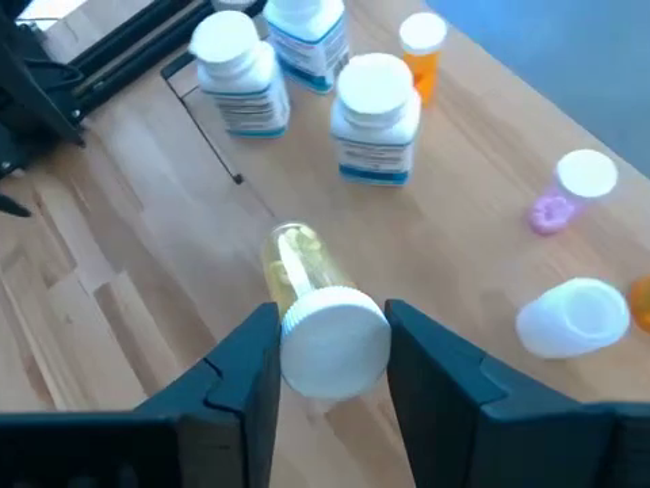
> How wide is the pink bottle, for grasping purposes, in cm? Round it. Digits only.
2
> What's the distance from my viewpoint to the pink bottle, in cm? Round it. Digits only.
22
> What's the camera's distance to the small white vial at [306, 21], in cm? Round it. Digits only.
27
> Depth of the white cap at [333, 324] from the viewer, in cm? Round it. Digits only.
10
